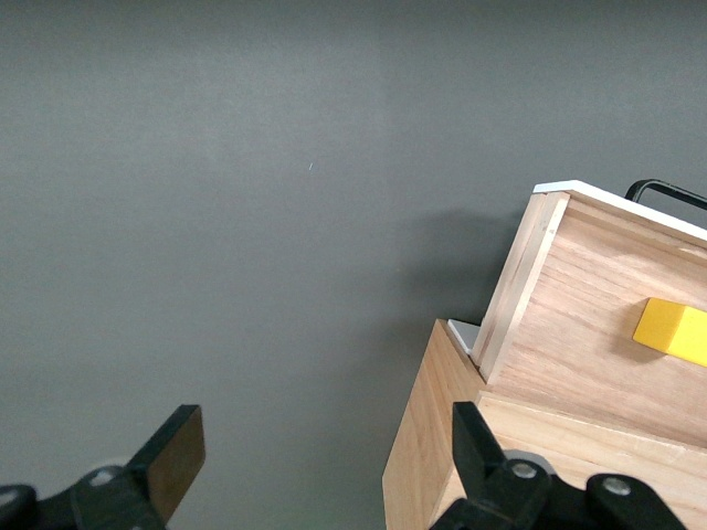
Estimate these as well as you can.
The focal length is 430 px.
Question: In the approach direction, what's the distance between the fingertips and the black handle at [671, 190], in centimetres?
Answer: About 25.0 cm.

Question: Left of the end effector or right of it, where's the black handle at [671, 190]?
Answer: Right.

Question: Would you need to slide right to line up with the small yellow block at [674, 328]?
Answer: Yes.

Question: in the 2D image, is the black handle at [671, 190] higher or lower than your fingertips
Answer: Higher.

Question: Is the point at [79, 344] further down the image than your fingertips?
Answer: No.

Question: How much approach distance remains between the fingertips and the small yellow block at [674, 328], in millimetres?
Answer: About 236 mm.

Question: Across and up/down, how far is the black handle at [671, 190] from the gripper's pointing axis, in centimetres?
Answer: Right 30.8 cm and up 11.6 cm.

